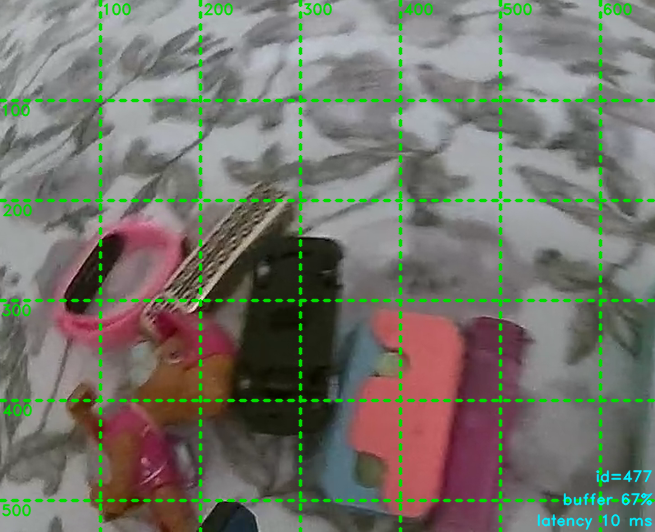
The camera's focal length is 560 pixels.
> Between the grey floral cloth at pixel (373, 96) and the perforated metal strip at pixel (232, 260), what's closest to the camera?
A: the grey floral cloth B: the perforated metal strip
B: the perforated metal strip
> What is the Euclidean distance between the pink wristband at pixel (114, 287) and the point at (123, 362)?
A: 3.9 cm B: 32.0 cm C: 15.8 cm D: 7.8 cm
A: 3.9 cm
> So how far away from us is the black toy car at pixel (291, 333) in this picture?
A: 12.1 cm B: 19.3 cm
B: 19.3 cm
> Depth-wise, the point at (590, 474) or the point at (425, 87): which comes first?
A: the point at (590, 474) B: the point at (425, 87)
A: the point at (590, 474)
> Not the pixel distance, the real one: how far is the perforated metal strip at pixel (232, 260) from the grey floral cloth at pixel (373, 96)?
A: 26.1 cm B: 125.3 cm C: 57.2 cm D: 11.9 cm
D: 11.9 cm
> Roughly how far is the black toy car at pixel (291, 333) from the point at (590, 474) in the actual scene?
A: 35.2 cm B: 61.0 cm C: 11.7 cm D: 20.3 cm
C: 11.7 cm
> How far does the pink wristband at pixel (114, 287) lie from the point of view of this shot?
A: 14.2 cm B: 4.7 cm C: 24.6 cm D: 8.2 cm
C: 24.6 cm
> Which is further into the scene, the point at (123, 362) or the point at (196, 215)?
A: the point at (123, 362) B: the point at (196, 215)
B: the point at (196, 215)
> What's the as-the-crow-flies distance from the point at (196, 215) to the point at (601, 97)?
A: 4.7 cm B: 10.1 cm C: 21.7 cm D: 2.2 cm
C: 21.7 cm
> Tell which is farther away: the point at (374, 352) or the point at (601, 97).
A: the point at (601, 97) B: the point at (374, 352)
A: the point at (601, 97)
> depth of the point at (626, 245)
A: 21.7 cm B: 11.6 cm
A: 21.7 cm
